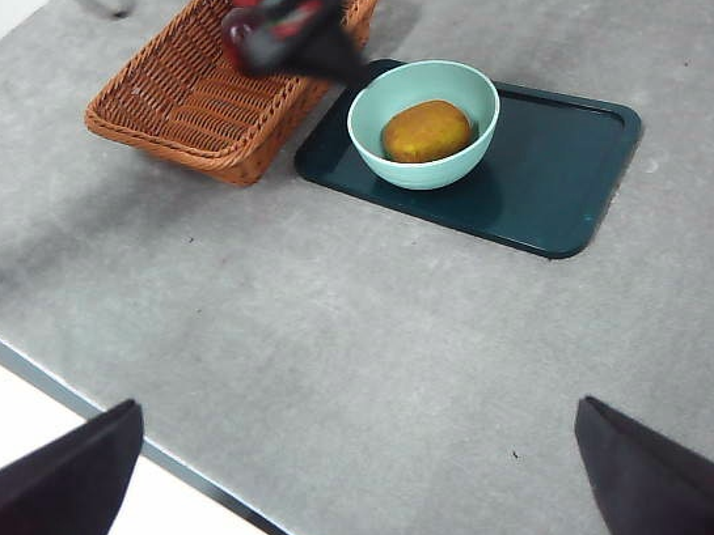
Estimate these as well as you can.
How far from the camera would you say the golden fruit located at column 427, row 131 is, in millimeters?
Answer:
469 mm
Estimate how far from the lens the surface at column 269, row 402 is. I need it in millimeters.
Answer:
416 mm
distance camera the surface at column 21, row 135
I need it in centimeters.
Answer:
65.3 cm
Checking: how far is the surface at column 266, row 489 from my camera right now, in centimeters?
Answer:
38.1 cm
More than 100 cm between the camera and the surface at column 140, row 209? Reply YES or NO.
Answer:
NO
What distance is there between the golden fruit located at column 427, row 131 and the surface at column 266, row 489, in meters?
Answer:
0.290 m
